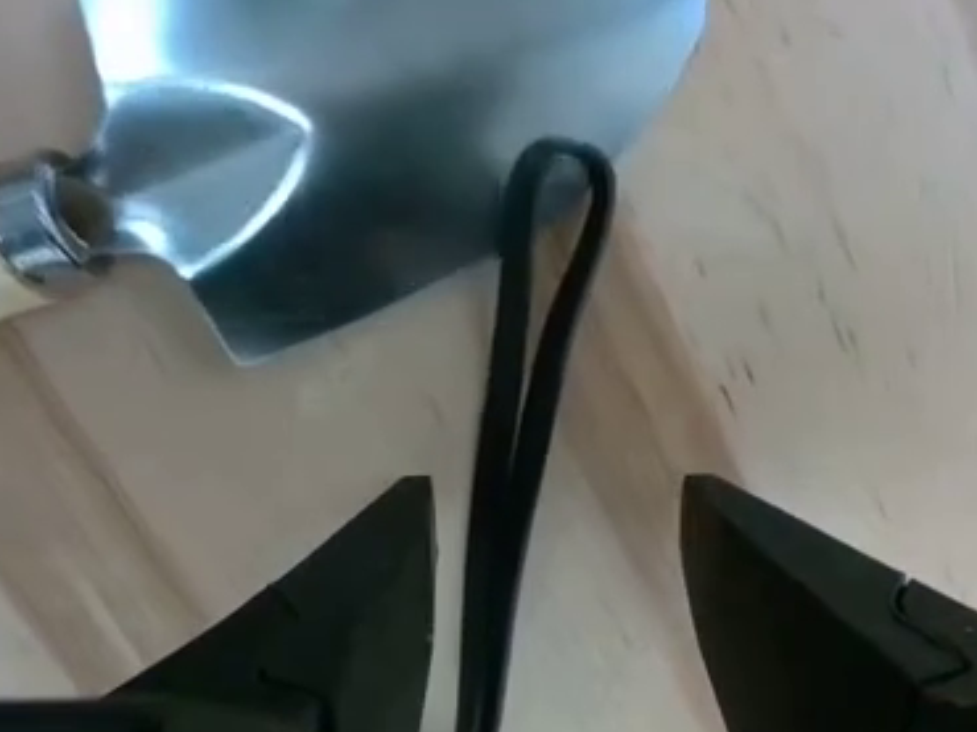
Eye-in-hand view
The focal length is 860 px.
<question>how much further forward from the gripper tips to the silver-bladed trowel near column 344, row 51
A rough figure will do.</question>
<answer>10 mm.</answer>
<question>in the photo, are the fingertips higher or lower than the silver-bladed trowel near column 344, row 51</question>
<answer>Lower.</answer>
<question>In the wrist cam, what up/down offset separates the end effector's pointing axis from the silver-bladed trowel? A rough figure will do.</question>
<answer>Up 56 mm.</answer>
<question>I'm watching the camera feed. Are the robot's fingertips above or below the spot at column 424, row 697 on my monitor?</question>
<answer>Above.</answer>
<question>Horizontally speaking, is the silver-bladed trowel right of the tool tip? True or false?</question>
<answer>False.</answer>
